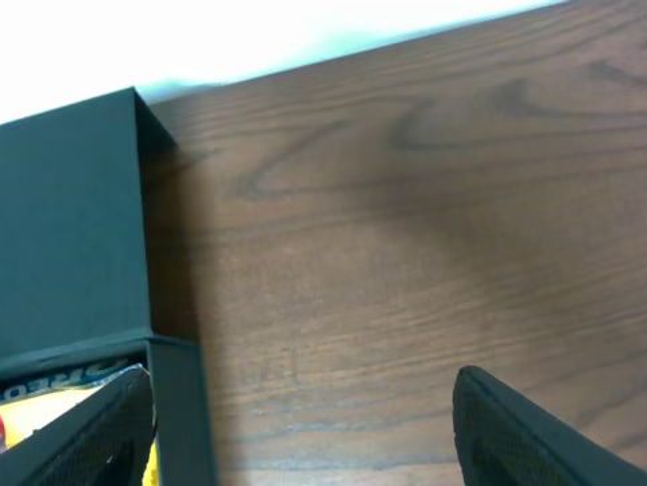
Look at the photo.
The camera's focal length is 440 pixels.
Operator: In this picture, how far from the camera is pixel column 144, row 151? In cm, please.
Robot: Its depth is about 38.2 cm.
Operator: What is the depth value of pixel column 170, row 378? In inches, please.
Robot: Around 10.7 in.
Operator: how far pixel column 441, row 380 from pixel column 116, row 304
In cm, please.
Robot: roughly 22.3 cm
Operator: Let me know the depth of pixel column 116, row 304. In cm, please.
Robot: Pixel column 116, row 304 sits about 26.4 cm away.
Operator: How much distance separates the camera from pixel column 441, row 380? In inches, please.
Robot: Estimated at 12.2 in.
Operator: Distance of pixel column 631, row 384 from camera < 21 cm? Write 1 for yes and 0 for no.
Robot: 0
